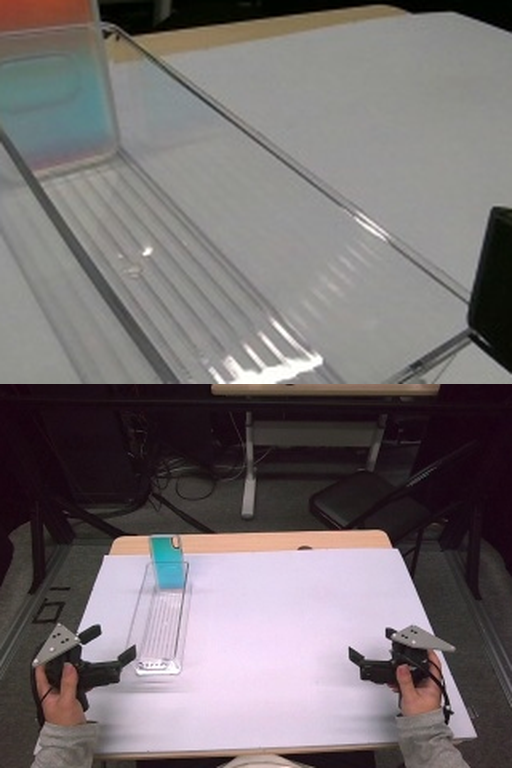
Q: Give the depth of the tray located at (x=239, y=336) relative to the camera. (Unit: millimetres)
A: 230 mm
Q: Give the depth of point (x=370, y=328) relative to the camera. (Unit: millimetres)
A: 212 mm
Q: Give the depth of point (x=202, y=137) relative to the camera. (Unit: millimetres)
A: 268 mm
